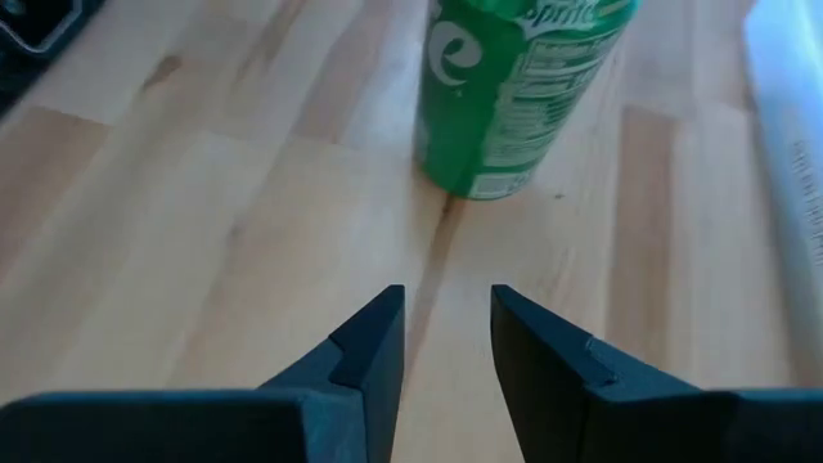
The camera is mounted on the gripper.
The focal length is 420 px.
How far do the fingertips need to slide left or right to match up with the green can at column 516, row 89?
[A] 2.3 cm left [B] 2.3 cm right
[B] 2.3 cm right

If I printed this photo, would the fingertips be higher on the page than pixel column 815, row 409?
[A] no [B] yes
[B] yes

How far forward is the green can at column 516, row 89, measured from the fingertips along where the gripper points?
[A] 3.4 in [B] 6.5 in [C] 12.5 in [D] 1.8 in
[D] 1.8 in

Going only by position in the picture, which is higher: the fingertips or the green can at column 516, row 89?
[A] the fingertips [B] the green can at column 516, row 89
[B] the green can at column 516, row 89

